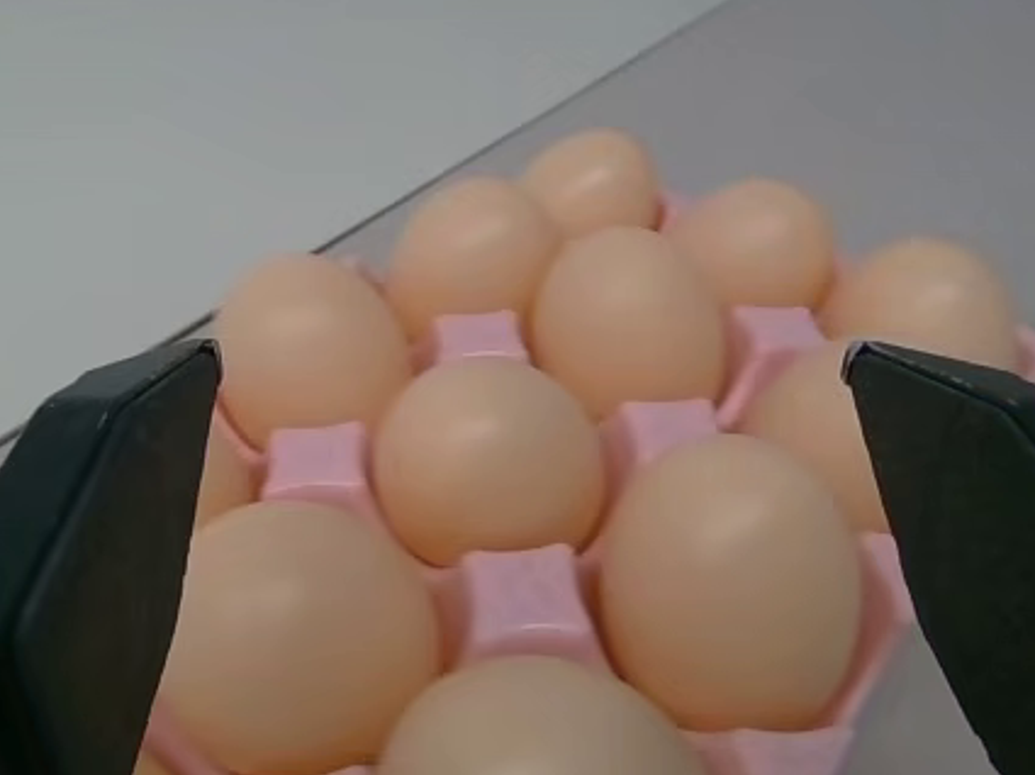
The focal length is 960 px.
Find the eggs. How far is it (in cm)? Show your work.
Position in the image: (488, 461)
Edges: (374, 474), (600, 439)
Apparent size = sqrt((600 - 374)^2 + (474 - 439)^2) = 229 px
Actual size ≈ 3.9 cm
Distance from the camera = focal length * actual size / apparent size = 960 * 3.9 / 229 = 16.3 cm
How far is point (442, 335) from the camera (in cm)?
20.0
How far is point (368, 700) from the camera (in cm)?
13.0
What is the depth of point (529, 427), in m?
0.16
